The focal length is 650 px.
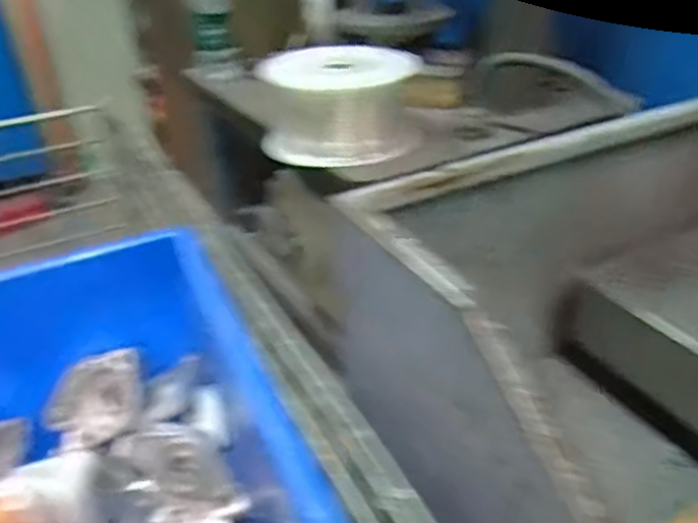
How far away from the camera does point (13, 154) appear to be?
3.226 ft

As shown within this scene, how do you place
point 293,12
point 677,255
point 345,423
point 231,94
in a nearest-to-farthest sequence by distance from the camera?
point 345,423 → point 677,255 → point 231,94 → point 293,12

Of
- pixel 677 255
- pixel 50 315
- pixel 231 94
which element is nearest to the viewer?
pixel 677 255

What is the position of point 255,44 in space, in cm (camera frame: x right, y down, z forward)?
(-31.7, -73.9, 220.1)

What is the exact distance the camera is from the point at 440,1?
5.337 feet

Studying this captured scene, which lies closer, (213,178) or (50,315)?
(50,315)

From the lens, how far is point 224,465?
62.4 cm

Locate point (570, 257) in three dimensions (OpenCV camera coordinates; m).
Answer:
(0.208, -0.003, 0.608)

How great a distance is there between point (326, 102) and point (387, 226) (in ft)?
3.017

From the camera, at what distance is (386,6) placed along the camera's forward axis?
163.4cm

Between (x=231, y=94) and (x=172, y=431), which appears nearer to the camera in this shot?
(x=172, y=431)

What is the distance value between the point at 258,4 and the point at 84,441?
5.988ft

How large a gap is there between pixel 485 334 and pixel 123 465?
1.482 ft

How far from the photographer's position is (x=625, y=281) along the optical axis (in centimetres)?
59.5

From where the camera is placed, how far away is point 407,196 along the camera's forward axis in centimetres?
47.7

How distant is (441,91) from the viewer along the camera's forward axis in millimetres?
1406

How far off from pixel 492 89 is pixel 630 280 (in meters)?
0.911

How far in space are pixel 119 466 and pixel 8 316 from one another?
0.616 ft

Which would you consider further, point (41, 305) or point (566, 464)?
point (41, 305)

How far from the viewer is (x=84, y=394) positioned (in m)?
0.622

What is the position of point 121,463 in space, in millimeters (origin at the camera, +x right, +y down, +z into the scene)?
(-225, 200, 640)

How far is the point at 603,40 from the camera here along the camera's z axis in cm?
135.9

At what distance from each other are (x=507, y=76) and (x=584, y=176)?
3.010ft
